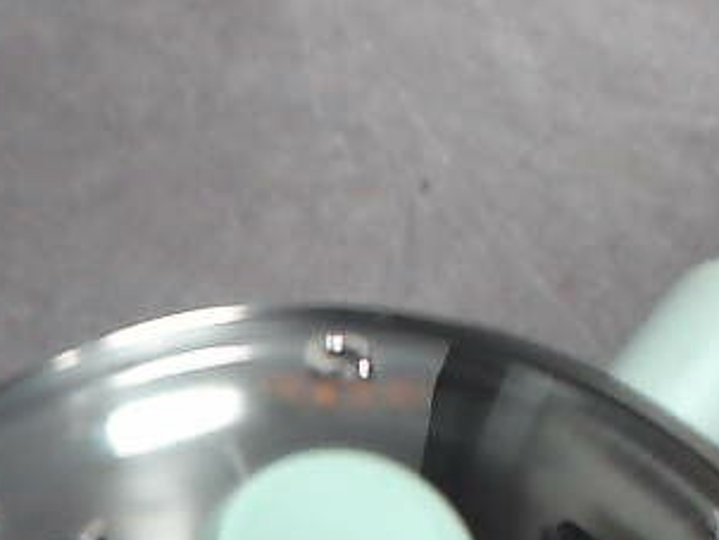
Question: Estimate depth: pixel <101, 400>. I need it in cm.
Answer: about 18.8 cm

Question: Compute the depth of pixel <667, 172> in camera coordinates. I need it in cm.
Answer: about 48.5 cm

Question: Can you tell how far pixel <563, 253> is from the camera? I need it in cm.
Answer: about 44.0 cm

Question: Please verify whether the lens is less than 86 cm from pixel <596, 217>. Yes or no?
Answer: yes

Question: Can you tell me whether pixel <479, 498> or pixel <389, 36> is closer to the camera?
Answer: pixel <479, 498>

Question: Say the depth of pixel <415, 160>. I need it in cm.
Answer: about 48.1 cm

